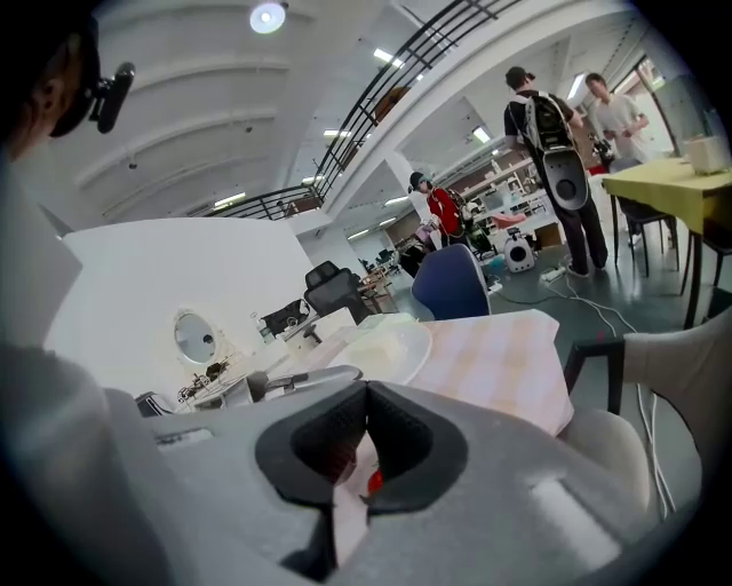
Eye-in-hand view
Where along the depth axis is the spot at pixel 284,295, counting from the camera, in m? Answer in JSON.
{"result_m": 1.98}
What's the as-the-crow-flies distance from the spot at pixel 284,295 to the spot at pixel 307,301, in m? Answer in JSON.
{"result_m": 0.61}
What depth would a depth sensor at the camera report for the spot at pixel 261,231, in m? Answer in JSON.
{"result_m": 1.96}
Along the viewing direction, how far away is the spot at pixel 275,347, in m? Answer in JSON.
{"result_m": 0.81}
